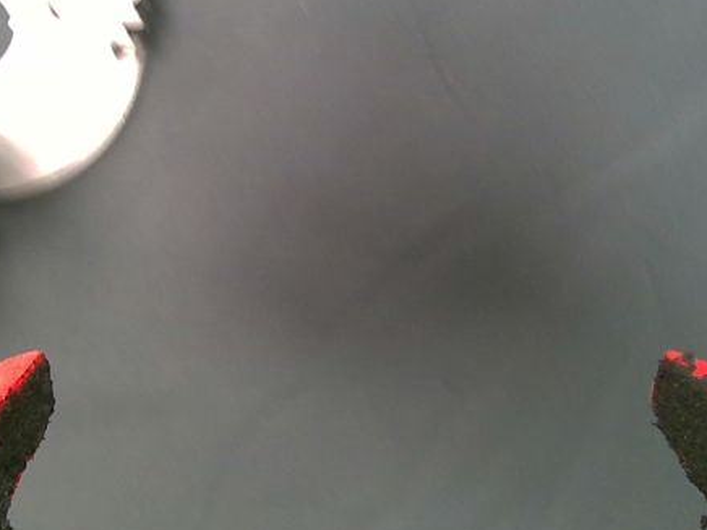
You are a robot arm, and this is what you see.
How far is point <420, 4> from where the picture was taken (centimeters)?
approx. 22.2cm
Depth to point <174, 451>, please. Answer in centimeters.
approx. 30.3cm
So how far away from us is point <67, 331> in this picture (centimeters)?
approx. 26.9cm
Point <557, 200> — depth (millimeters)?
approx. 262mm
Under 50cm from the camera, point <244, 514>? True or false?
true
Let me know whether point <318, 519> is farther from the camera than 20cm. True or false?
true
